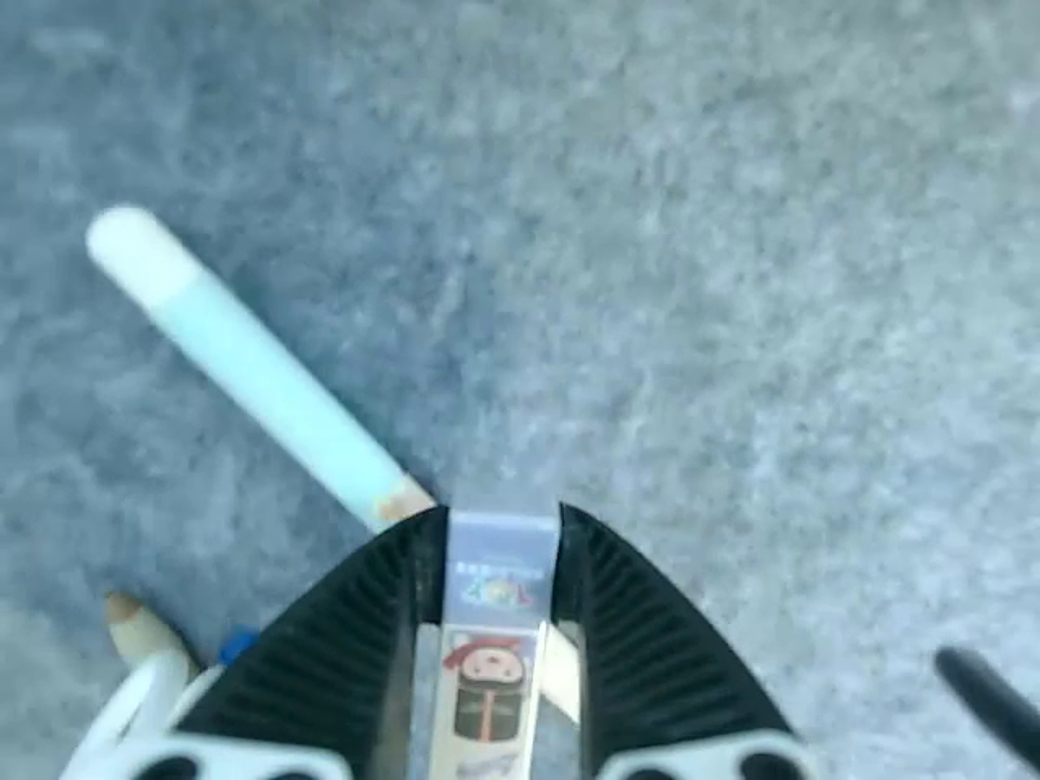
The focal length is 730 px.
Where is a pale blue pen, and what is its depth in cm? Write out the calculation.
Location: (246, 382)
Edge pixels: (229, 395), (282, 342)
Apparent span = sqrt((282 - 229)^2 + (395 - 342)^2) = 75 px
Real span: about 1.3 cm
Distance from the camera = focal length * real span / apparent span = 730 * 1.3 / 75 = 12.7 cm
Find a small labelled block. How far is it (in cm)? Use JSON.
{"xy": [496, 642], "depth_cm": 12.1}
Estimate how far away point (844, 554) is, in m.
0.153
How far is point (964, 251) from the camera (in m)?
0.123
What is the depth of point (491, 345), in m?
0.133
